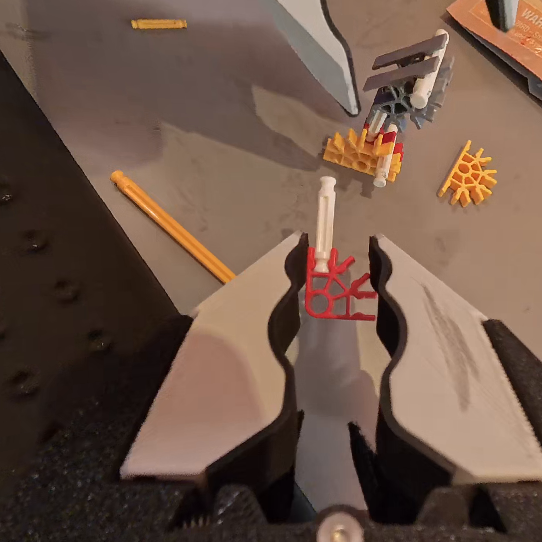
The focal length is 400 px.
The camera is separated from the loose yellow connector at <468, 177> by 7.6 in.
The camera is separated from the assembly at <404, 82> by 5.3 in.
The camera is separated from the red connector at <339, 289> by 5.4 in.
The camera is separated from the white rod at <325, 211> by 5.2 in.
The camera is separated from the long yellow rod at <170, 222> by 7.0 in.
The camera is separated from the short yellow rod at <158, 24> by 8.5 in.
